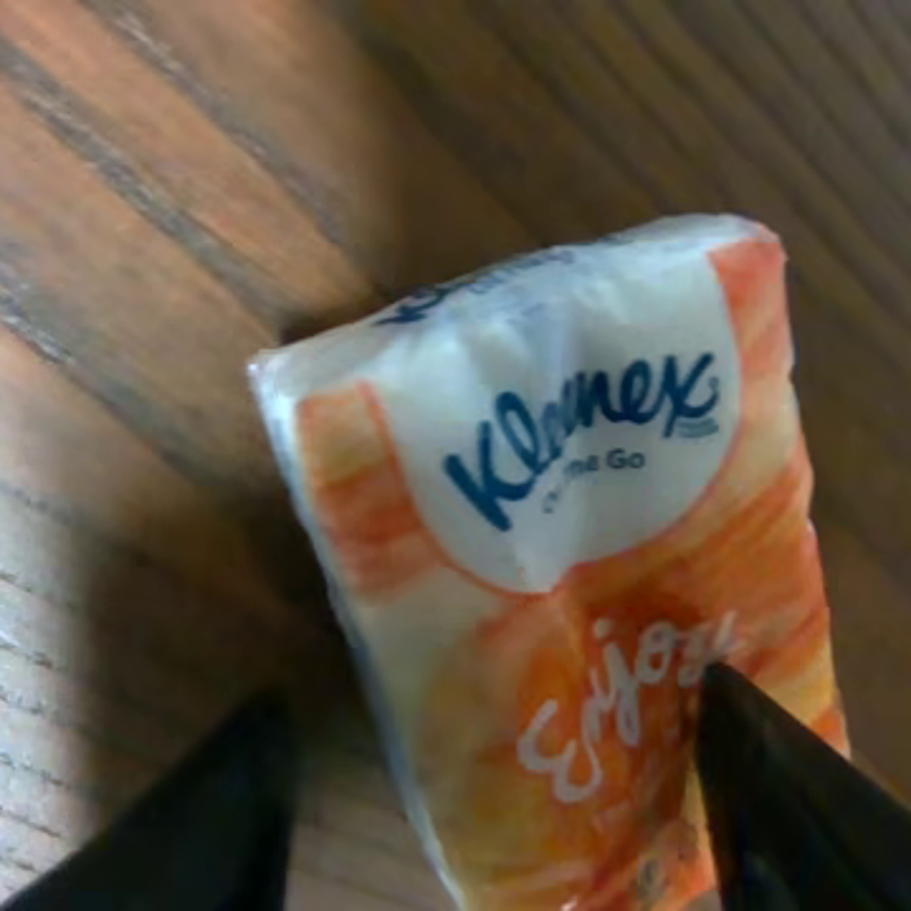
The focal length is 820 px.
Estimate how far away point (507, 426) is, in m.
0.073
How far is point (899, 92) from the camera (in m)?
0.120
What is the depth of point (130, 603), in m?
0.090
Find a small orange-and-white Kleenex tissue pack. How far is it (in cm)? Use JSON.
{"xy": [535, 431], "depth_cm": 7.4}
